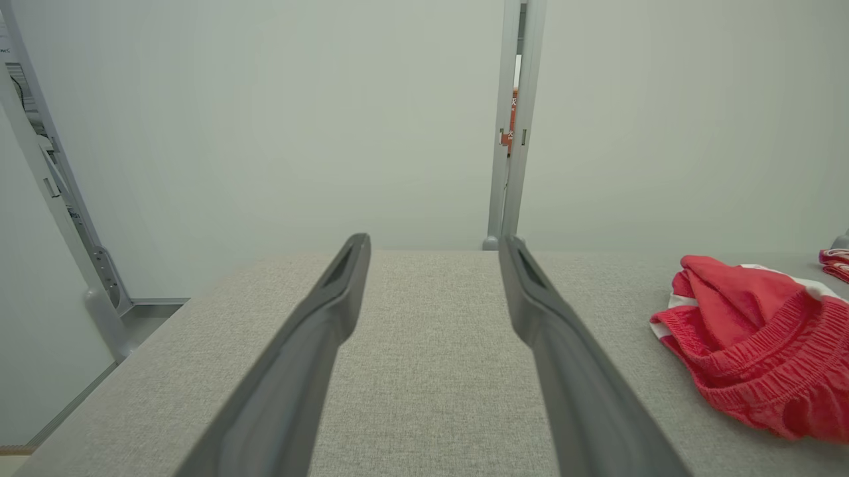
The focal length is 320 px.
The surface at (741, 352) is 43 mm above the table.
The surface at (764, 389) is 38 mm above the table.
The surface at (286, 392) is 177 mm above the table.
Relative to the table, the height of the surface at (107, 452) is 0 mm.
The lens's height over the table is 229 mm.
